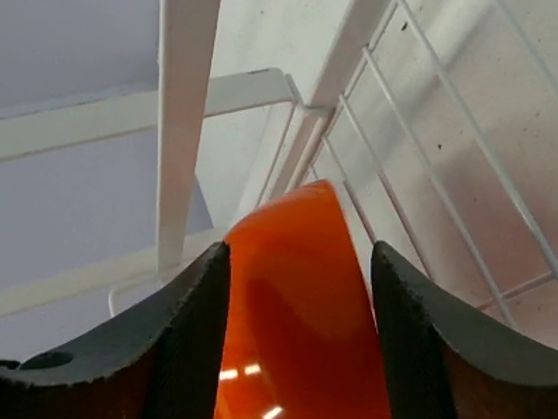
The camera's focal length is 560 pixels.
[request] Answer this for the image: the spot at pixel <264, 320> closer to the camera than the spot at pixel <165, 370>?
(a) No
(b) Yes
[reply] a
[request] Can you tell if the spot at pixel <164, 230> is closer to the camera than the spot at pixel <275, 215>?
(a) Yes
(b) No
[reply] b
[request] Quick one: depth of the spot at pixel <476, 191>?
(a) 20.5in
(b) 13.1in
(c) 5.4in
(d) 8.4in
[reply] d
